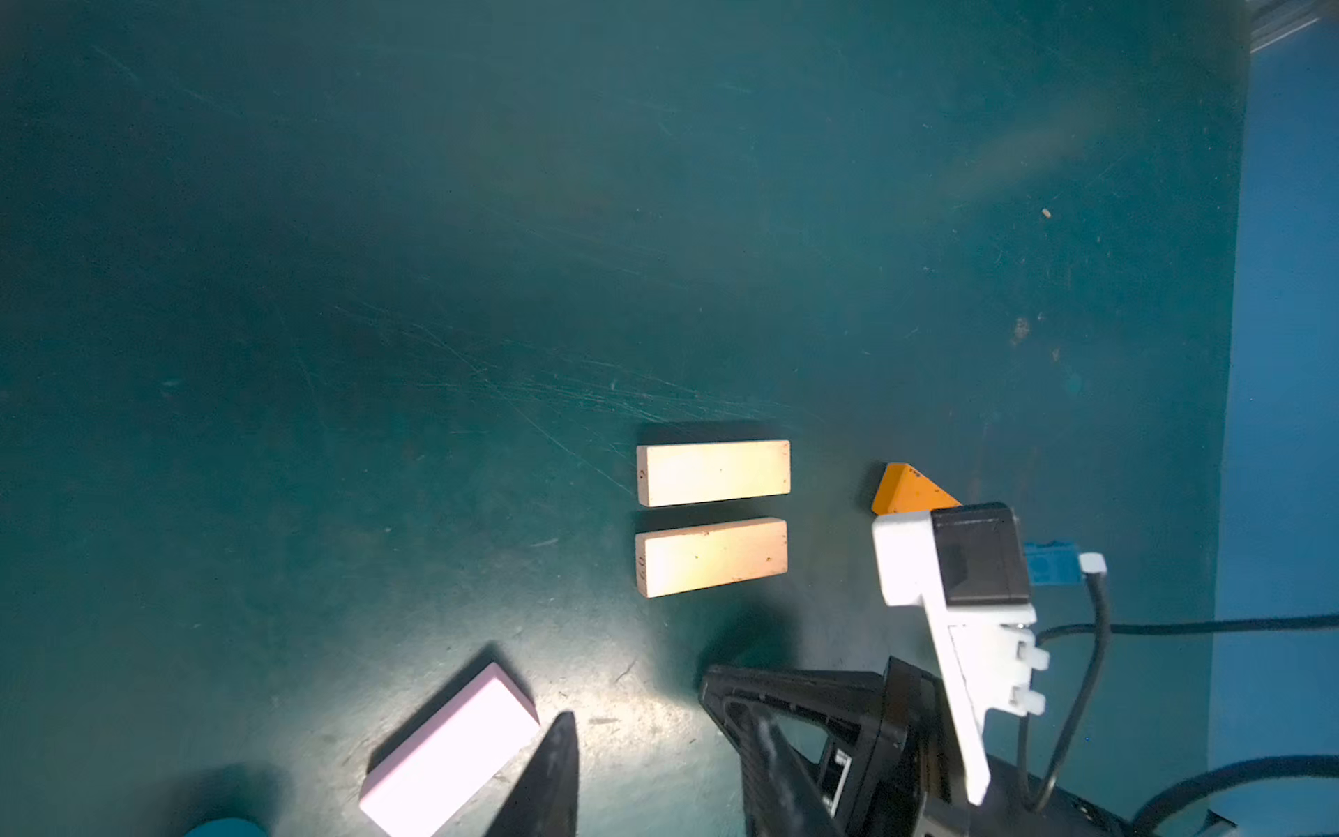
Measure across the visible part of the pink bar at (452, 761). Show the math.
Physical span: about 3.2 cm
Edges: (420, 727), (479, 788)
Apparent span = sqrt((479 - 420)^2 + (788 - 727)^2) = 85 px
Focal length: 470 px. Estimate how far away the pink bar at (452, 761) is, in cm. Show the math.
Distance from the camera = focal length * physical span / apparent span = 470 * 3.2 / 85 = 17.7 cm
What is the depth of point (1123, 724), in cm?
38.0
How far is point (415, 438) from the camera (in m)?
0.181
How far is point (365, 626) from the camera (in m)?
0.177
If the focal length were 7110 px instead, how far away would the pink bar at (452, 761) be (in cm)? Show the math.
Distance from the camera = focal length * physical span / apparent span = 7110 * 3.2 / 85 = 267.7 cm
